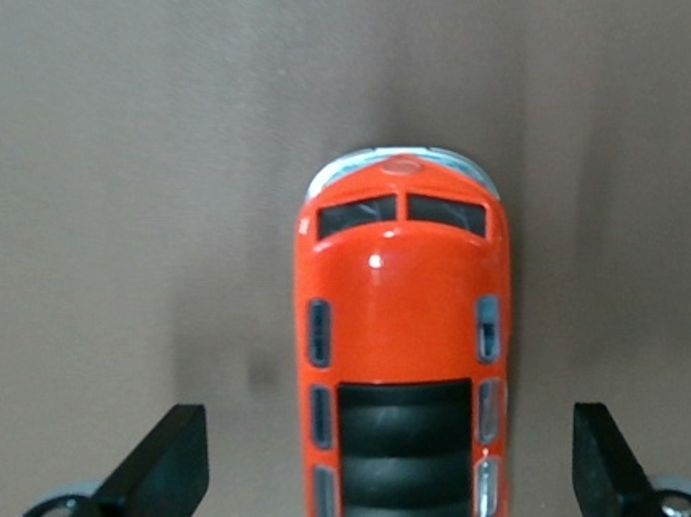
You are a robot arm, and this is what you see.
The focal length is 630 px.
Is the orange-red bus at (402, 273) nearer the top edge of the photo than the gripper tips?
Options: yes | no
yes
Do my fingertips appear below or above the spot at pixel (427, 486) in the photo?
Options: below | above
above
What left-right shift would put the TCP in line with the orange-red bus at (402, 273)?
right by 0.5 centimeters
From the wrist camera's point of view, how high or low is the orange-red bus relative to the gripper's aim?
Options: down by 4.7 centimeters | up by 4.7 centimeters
up by 4.7 centimeters
